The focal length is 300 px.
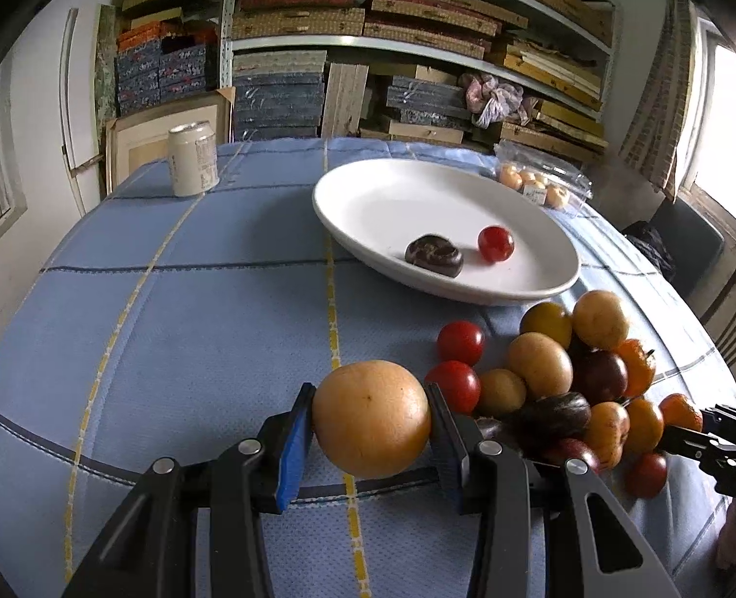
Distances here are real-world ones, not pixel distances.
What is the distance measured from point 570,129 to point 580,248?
4.233 feet

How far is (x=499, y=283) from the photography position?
224 mm

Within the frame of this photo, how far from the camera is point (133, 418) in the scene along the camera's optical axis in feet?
0.384

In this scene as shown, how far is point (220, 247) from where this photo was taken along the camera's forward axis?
23.3cm

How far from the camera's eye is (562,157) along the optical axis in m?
1.204

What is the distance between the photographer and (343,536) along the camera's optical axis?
3.82 inches

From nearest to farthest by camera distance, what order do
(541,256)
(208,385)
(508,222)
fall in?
(208,385) → (541,256) → (508,222)

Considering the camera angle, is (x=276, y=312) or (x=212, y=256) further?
(x=212, y=256)

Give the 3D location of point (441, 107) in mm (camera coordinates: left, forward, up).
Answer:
(-320, 1112, 857)

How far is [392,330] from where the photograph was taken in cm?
18.6

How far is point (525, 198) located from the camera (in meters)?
0.313

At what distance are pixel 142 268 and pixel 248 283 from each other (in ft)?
0.359

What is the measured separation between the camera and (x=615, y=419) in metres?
0.111

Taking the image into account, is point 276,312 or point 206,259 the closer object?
point 276,312

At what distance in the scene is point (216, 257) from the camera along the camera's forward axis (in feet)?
0.730

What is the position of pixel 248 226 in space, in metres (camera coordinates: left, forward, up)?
(0.112, 0.262, 0.069)

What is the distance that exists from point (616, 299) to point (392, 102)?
125.8cm

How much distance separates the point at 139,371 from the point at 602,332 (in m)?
0.283

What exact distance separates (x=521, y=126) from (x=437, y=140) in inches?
16.36

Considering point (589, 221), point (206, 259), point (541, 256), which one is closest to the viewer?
point (206, 259)

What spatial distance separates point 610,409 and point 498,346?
8.7cm

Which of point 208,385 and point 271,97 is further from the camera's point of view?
point 271,97

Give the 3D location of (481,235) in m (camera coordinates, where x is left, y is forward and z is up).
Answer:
(-0.095, 0.237, 0.054)
